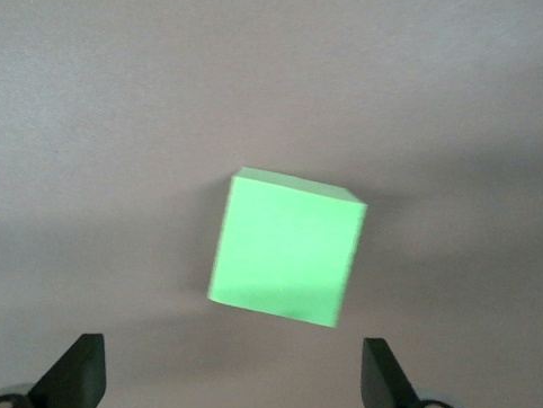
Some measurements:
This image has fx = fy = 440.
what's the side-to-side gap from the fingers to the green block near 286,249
About 2.2 centimeters to the right, I think.
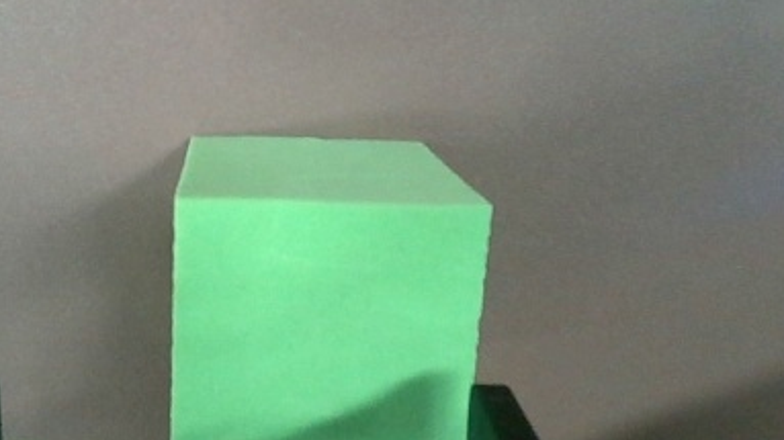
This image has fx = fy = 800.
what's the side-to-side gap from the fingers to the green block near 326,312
About 1.8 centimeters to the right, I think.
